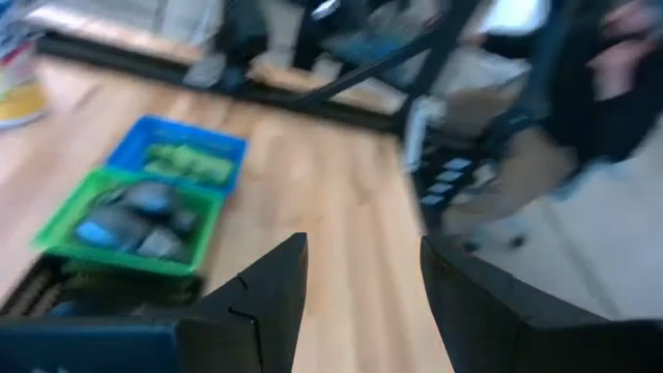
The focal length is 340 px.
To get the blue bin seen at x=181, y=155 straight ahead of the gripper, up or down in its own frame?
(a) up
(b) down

b

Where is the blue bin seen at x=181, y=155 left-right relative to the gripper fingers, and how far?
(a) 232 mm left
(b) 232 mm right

a

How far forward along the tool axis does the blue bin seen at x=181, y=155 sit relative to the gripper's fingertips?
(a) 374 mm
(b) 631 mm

a

